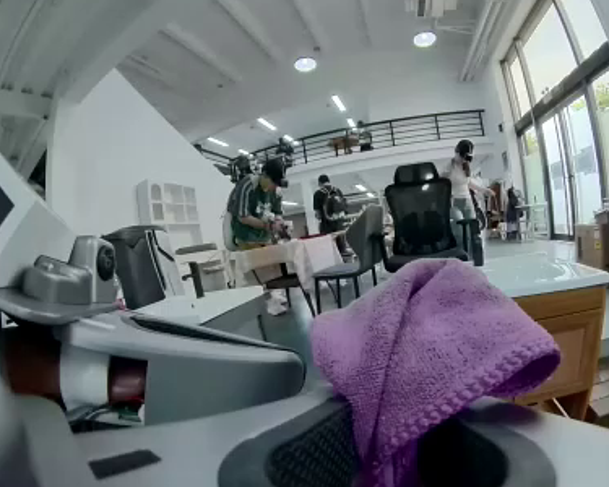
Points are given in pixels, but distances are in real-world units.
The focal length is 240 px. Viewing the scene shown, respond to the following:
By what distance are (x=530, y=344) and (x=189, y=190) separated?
4.85 meters

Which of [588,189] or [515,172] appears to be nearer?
[588,189]

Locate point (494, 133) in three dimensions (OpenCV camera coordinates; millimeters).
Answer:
(4218, -2772, 4394)

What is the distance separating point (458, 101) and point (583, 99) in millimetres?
3539

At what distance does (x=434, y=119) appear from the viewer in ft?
17.42

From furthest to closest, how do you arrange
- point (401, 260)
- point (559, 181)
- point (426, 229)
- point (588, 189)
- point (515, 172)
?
point (515, 172), point (559, 181), point (588, 189), point (426, 229), point (401, 260)

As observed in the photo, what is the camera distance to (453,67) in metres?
4.80

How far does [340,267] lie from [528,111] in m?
5.08

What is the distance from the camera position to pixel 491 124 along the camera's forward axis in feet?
14.62

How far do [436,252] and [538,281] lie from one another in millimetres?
1182

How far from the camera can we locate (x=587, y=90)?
5.406 feet

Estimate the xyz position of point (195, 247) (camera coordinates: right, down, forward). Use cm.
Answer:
(-166.6, 4.5, 387.9)

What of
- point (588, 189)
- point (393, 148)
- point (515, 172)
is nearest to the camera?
point (588, 189)

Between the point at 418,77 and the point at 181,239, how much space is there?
6.39 meters

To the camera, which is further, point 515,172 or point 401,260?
point 515,172

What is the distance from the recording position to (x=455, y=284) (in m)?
0.09

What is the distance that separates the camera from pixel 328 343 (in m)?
0.10

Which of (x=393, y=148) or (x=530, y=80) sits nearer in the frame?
(x=530, y=80)

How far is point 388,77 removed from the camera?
17.545 feet

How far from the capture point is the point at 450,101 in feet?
16.73

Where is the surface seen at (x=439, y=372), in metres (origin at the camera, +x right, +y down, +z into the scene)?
(0.041, 0.042, 0.064)

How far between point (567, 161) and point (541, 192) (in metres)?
0.89

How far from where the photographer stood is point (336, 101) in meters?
5.93
